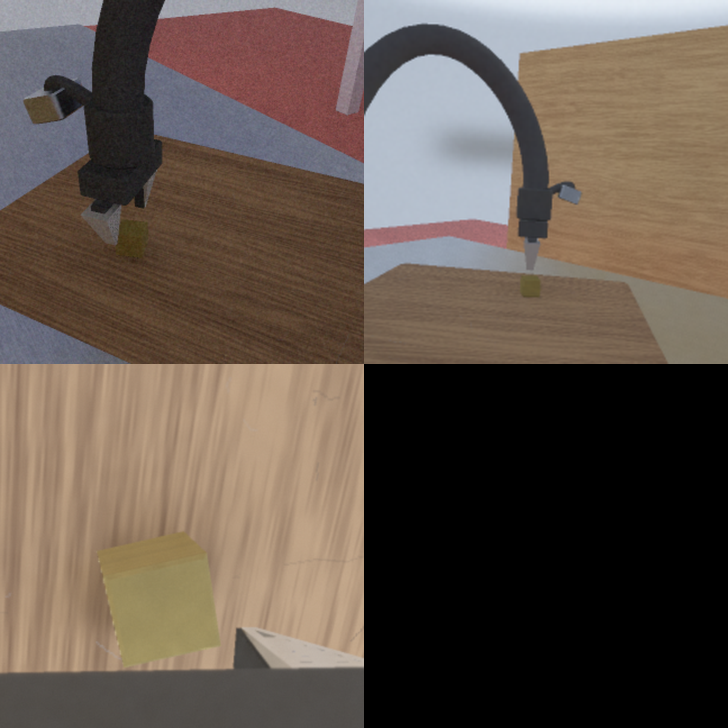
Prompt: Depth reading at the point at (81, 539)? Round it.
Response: Around 0.15 meters

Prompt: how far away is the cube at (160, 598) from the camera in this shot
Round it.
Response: Around 0.13 meters

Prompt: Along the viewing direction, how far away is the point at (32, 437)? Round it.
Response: Around 0.14 meters

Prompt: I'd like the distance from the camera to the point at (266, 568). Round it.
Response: Around 0.17 meters

